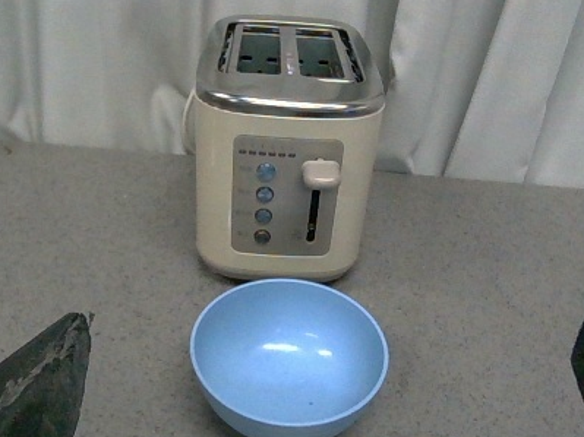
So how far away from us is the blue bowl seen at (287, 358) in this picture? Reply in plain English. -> I'd estimate 45.5 centimeters.
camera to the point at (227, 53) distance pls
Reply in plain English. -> Estimated at 52.5 centimeters.
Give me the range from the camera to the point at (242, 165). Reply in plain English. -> Approximately 45.5 centimeters.
